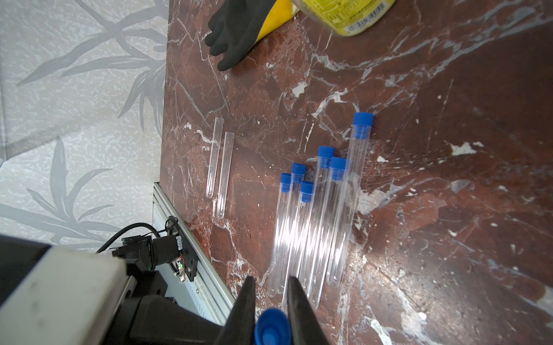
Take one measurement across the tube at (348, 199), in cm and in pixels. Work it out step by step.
Physical size ≈ 16.1 cm
Opposite edges: (333, 285), (364, 112)
Size in pixels = √((364 − 333)² + (285 − 112)²) = 176 px
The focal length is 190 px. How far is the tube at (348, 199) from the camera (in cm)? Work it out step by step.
Distance = focal length × physical size ÷ size in pixels = 190 × 16.1 ÷ 176 = 17.4 cm
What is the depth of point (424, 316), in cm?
14.9
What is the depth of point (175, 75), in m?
0.525
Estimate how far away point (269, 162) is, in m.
0.269
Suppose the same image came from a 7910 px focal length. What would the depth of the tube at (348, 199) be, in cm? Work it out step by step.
Distance = focal length × physical size ÷ size in pixels = 7910 × 16.1 ÷ 176 = 723.6 cm
